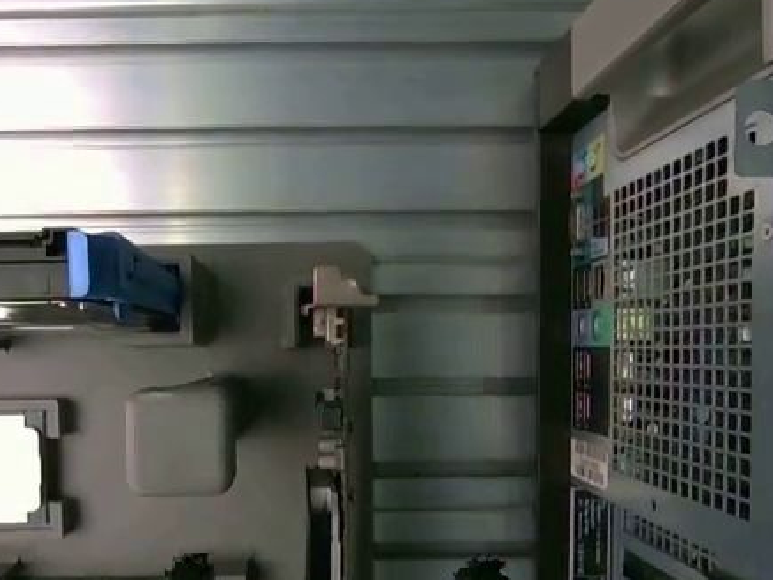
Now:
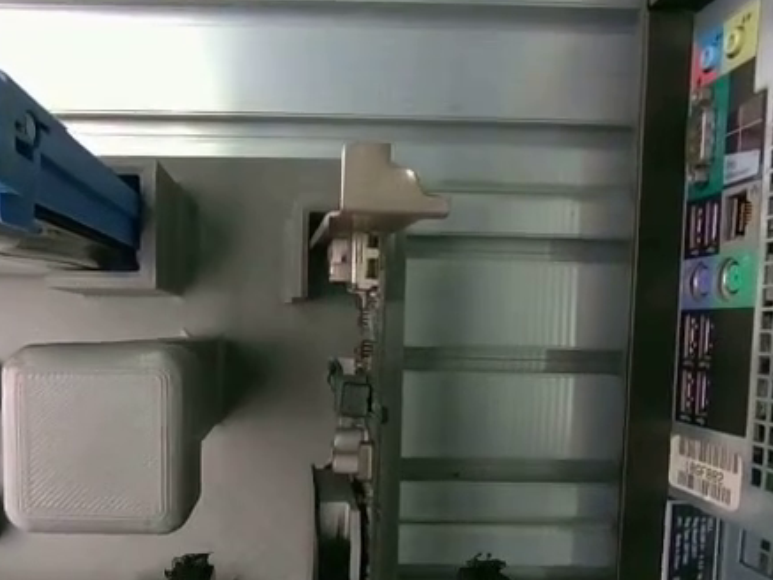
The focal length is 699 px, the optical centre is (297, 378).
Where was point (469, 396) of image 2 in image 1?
[423, 414]
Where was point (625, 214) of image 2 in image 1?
[531, 276]
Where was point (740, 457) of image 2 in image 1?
[607, 451]
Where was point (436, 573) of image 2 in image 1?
[403, 550]
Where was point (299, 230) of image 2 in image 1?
[291, 299]
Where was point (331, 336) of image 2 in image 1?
[316, 373]
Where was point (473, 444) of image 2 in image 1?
[427, 450]
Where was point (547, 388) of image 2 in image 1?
[481, 406]
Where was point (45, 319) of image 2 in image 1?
[106, 365]
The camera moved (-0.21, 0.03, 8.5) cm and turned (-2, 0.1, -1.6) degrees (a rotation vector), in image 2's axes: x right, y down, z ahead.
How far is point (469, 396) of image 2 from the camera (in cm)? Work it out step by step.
Match in image 1: (423, 414)
Lens distortion: small
Without the rotation = (423, 414) rotated by (2, -0.1, 1.6) degrees = (421, 393)
Shift in x = 421 - 469 = -48 px
Pixels from centre = 421 - 297 = 124 px
Depth = (focal length · move right - pixels from centre · move ahead) / shift = (699 · (-0.21) - 124 · 8.5) / (-48) = (-146.79 - 1054) / (-48) = -1200.79 / (-48) = 25.0 cm
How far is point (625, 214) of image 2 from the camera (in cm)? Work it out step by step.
Match in image 1: (531, 276)
Lens distortion: small
Without the rotation = (531, 276) rotated by (2, -0.1, 1.6) degrees = (534, 258)
Shift in x = 534 - 625 = -91 px
Pixels from centre = 534 - 297 = 237 px
Depth = (focal length · move right - pixels from centre · move ahead) / shift = (699 · (-0.21) - 237 · 8.5) / (-91) = (-146.79 - 2014.5) / (-91) = -2161.29 / (-91) = 23.8 cm
